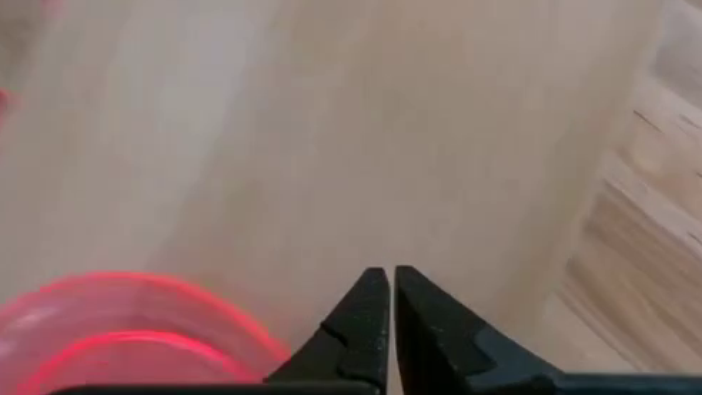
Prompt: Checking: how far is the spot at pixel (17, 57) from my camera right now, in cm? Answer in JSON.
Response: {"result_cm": 38}

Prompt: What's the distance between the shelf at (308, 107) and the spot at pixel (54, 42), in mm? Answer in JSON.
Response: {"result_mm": 236}

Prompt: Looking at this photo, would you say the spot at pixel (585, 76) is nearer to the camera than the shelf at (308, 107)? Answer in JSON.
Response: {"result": true}

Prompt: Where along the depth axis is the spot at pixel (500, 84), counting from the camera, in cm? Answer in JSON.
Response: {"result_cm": 27}

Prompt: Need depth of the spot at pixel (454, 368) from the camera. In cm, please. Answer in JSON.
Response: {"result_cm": 6}

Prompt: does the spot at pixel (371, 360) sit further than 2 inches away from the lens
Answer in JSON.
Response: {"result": true}

